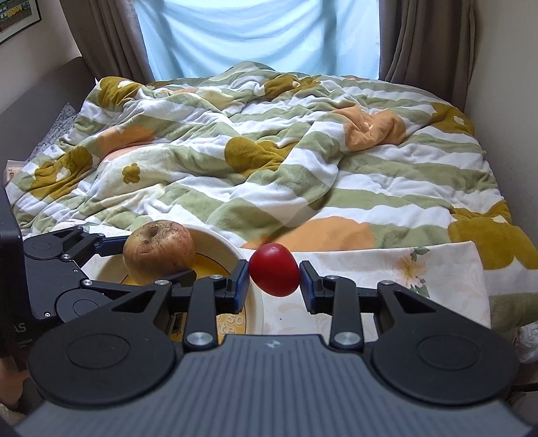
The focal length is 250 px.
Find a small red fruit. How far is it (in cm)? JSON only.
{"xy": [273, 269], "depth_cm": 13.1}
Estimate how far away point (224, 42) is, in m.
1.132
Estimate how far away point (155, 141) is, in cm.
76.4
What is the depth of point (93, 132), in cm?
83.1
